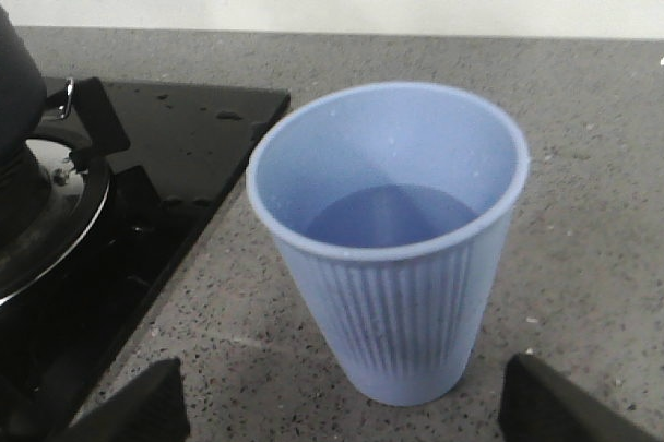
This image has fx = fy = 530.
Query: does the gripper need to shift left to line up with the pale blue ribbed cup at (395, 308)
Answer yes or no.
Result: No
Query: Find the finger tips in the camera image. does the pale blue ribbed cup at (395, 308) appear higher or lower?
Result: Higher
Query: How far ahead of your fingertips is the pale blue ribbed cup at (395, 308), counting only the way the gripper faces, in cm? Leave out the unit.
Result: 3.7
